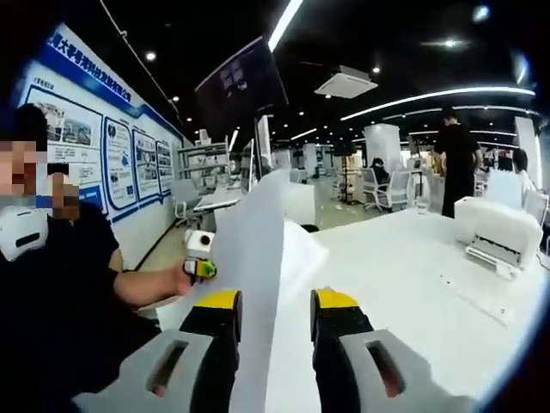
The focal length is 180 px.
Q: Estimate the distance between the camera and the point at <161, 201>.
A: 302.1 cm
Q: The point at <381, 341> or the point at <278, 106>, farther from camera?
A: The point at <278, 106>
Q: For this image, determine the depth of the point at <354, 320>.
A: 6.6 cm
